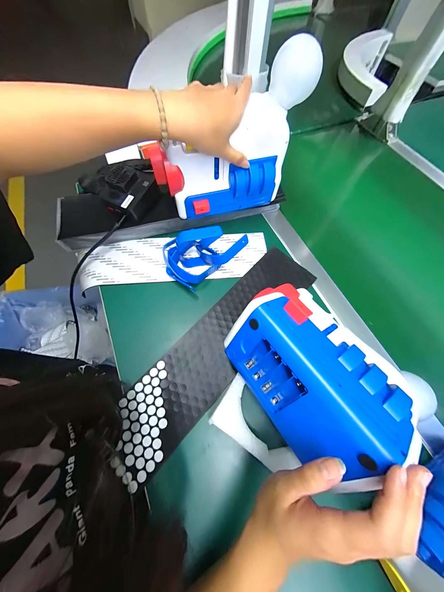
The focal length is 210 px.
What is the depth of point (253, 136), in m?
0.269
